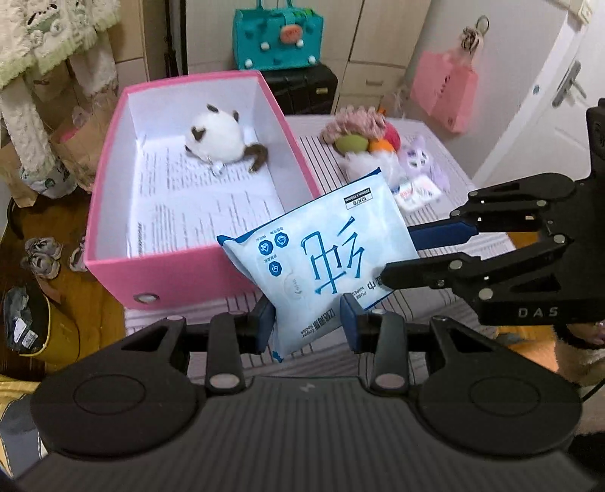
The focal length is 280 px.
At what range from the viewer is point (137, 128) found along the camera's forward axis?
35.2 centimetres

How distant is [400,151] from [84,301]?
1.115 metres

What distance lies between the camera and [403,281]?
15.6 cm

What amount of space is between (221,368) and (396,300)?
281mm

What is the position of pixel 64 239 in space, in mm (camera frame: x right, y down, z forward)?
(-1038, 27, 887)

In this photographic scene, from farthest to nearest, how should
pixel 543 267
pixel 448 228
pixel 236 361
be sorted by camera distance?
pixel 448 228 → pixel 543 267 → pixel 236 361

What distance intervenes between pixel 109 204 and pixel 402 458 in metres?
0.294

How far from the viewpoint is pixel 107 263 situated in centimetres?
16.5

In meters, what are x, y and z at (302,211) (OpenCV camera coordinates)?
(-0.001, -0.012, 0.156)

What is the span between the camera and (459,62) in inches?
32.39

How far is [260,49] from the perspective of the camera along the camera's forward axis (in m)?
0.759

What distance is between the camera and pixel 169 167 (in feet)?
1.182

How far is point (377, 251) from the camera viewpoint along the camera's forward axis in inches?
6.70

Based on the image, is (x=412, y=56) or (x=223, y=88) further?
(x=412, y=56)

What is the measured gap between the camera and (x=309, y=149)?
1.426 feet

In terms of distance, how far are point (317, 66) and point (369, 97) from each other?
1.523 ft

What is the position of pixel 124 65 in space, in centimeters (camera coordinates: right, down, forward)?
(-73.5, -68.3, 82.1)

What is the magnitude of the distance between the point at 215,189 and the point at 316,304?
256 mm

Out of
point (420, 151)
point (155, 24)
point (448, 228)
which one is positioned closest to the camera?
point (448, 228)

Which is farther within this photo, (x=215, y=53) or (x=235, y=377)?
(x=215, y=53)

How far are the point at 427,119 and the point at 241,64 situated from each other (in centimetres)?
82.1

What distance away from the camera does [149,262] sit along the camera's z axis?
0.591ft
